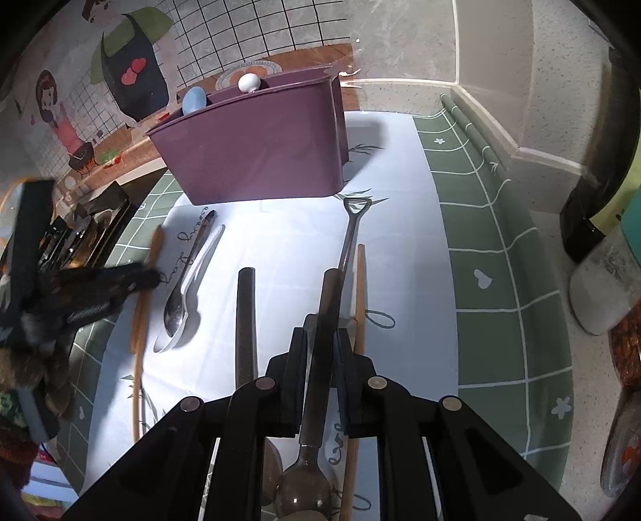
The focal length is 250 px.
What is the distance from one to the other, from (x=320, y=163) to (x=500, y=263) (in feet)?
0.522

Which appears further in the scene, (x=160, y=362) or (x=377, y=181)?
(x=377, y=181)

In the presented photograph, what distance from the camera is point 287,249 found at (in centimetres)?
19.0

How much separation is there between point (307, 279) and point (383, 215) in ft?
0.265

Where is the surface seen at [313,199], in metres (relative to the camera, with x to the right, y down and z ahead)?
(-0.006, -0.066, 0.216)

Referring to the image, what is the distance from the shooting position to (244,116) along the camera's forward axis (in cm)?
15.4

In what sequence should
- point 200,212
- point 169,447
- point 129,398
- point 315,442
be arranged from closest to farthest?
point 169,447 < point 315,442 < point 129,398 < point 200,212

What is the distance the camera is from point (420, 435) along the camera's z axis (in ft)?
0.169

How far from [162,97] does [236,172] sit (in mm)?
335

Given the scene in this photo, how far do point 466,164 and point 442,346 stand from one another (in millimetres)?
191

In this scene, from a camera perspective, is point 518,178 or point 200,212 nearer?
point 518,178

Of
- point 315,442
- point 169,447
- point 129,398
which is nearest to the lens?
point 169,447

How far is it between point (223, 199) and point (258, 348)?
166 mm

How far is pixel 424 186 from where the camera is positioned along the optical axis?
0.200 m

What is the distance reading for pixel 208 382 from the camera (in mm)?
141

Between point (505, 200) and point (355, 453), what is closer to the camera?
point (355, 453)

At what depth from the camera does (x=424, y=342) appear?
0.433 ft

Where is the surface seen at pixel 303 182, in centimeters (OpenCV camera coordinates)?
(-1.4, -7.8, 20.3)

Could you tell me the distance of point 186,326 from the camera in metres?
0.169

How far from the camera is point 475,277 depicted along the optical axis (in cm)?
14.5

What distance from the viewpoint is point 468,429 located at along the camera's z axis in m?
0.050

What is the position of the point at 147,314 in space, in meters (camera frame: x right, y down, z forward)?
(-0.157, 0.038, 0.183)

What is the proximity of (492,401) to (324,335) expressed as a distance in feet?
0.357
